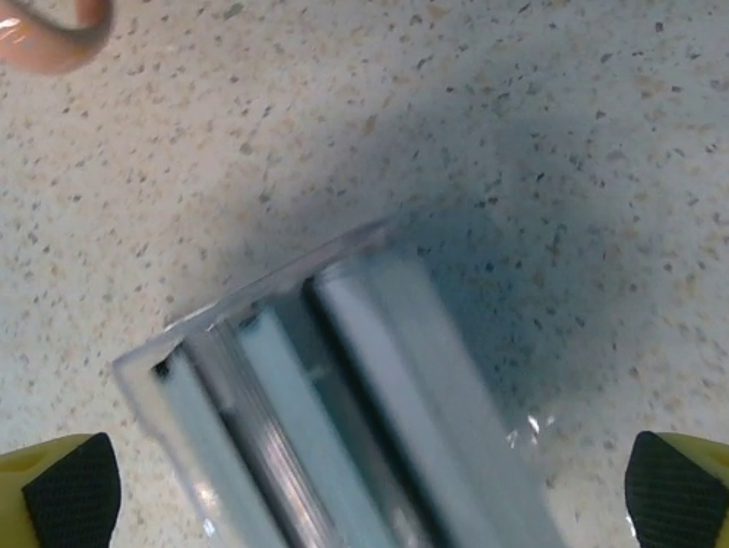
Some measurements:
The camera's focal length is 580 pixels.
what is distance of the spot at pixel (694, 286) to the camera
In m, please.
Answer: 0.160
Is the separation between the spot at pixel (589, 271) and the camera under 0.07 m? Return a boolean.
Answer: False
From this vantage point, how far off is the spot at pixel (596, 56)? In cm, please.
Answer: 15.5
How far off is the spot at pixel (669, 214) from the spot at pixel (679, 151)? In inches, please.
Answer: 0.7
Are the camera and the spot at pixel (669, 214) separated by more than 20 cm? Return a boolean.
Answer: False
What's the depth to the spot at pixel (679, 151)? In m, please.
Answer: 0.154
